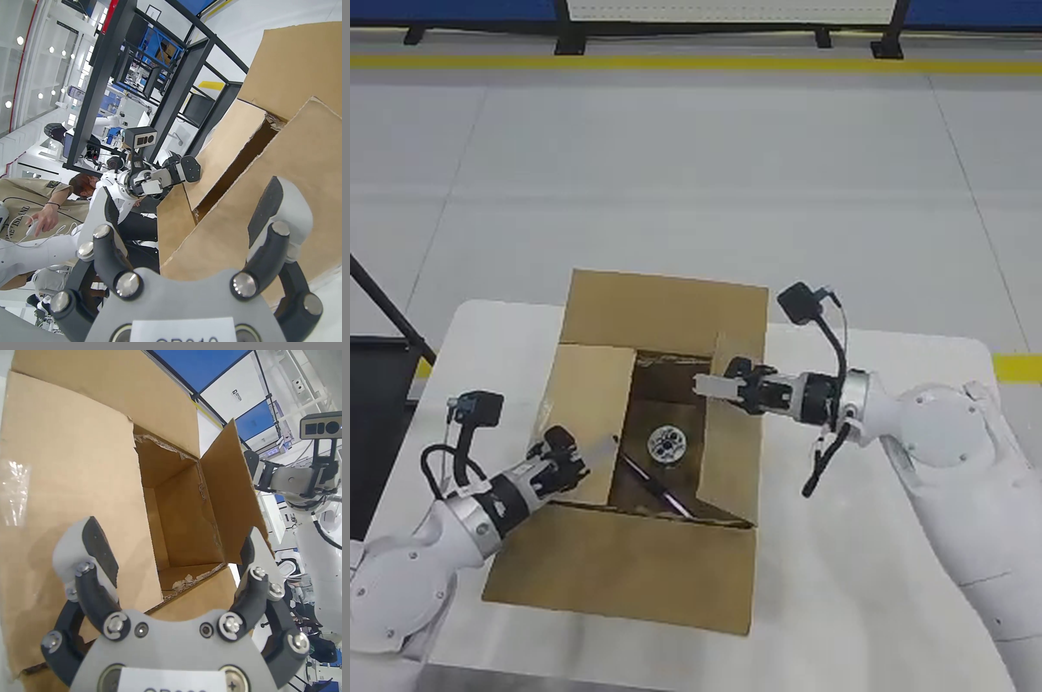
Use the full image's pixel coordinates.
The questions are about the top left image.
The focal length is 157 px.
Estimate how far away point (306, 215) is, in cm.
7.6
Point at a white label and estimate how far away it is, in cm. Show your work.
Position in the image: (183, 330)
Edge pixels: (131, 329), (234, 329)
Span in pixels = 234 - 131 = 103 px
Real span ≈ 3.3 cm
Depth = focal length * real span / span in pixels = 157 * 3.3 / 103 = 5.0 cm
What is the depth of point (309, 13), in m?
1.066
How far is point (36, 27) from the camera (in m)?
3.259
